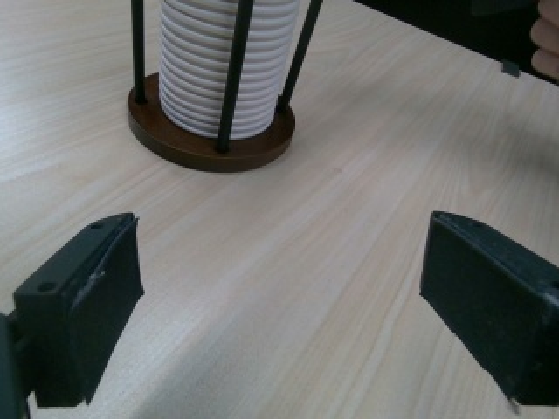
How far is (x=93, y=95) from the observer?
236 mm

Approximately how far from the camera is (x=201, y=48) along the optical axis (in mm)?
181

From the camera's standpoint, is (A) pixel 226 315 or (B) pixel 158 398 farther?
(A) pixel 226 315

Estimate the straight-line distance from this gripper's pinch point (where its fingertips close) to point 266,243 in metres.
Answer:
0.074

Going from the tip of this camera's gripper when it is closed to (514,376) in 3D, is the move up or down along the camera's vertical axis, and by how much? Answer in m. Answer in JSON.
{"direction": "down", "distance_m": 0.023}

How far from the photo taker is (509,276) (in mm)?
73

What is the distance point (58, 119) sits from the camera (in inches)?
8.28

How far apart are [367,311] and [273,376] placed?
5.6 cm

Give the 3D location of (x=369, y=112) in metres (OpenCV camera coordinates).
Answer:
(0.072, -0.079, 0.317)

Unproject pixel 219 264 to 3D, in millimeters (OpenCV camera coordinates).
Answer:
(-28, 25, 171)

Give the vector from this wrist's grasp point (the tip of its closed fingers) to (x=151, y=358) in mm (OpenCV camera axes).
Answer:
(-46, 47, 20)

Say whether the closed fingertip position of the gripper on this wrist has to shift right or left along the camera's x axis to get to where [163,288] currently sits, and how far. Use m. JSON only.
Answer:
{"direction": "left", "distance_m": 0.048}

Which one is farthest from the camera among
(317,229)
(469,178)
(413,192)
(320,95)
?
(320,95)

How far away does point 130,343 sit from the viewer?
5.32 inches

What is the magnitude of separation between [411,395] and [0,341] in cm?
14.6

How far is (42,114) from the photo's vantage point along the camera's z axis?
210 mm

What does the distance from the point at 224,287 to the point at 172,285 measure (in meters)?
0.022

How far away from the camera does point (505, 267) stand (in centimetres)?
7.5

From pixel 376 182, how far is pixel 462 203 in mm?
59

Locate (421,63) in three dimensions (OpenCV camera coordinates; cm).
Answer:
(15.7, -16.2, 43.5)

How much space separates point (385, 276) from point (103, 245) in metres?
0.151

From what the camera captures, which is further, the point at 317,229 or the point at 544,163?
the point at 544,163

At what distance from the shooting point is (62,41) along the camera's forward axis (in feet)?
0.903

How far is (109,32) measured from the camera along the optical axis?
0.998 feet

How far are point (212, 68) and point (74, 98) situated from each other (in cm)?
10.4

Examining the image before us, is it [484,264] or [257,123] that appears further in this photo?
[257,123]

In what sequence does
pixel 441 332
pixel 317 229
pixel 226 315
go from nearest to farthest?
pixel 226 315, pixel 441 332, pixel 317 229
